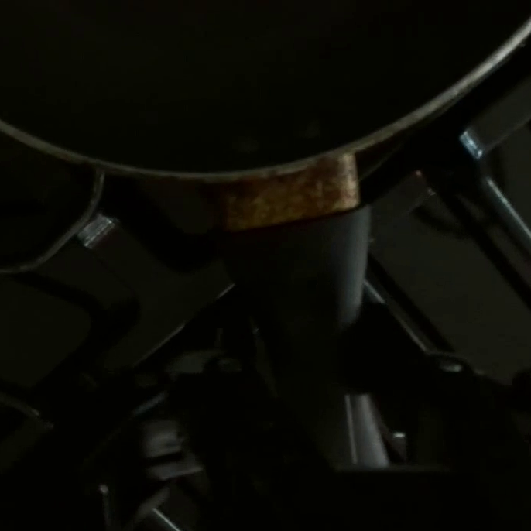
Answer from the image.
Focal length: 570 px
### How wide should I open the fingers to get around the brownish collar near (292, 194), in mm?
approximately 12 mm

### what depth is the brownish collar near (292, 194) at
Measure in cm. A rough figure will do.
approximately 15 cm

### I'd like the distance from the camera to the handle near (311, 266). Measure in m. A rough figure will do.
approximately 0.15 m

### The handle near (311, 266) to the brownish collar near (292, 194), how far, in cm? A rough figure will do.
approximately 2 cm

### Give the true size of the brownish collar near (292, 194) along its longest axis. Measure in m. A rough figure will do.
approximately 0.04 m

